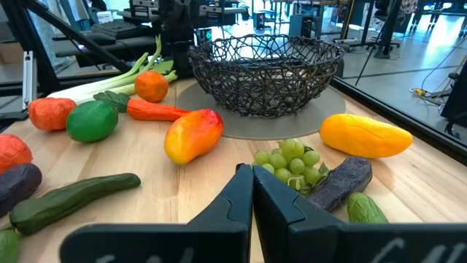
<question>If x increases rightward in the image, is the image x of the dark aubergine near 347,180 minus the image x of the green cucumber near 38,212 negative or positive?
Options: positive | negative</question>
<answer>positive</answer>
<question>Suppose the dark aubergine near 347,180 and the green cucumber near 38,212 swapped spots. In the image, which side of the dark aubergine near 347,180 would the green cucumber near 38,212 then be on: right or left?
Options: left | right</question>
<answer>right</answer>
